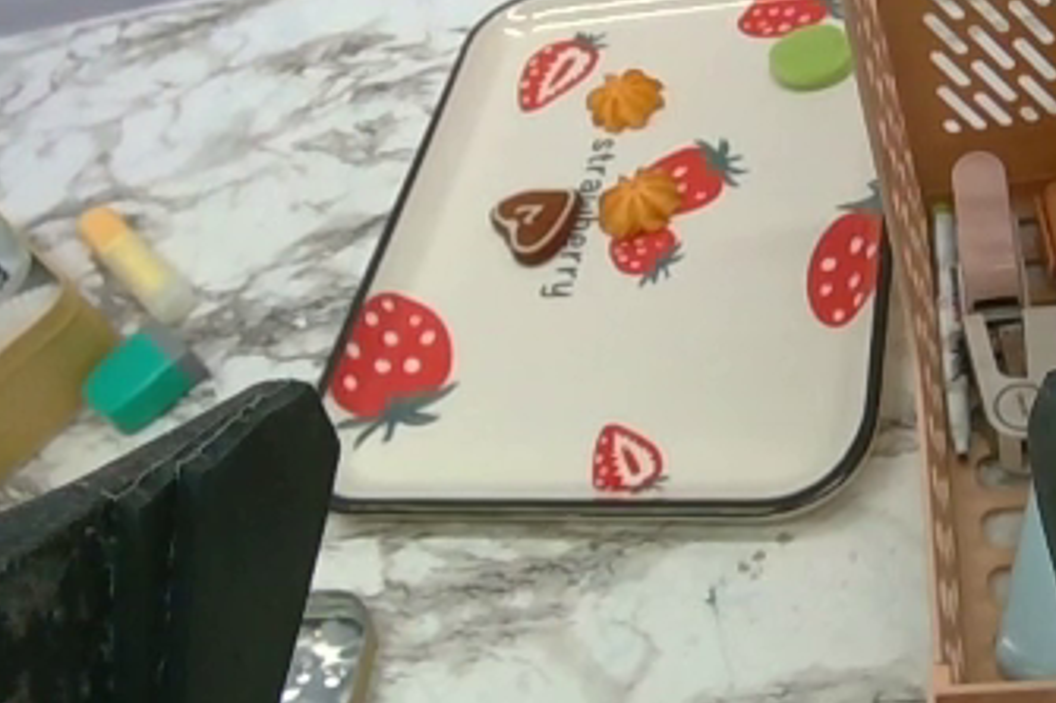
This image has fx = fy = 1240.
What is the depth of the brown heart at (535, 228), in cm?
65.9
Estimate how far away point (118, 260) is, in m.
0.690
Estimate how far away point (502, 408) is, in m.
0.558
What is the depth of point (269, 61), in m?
0.817
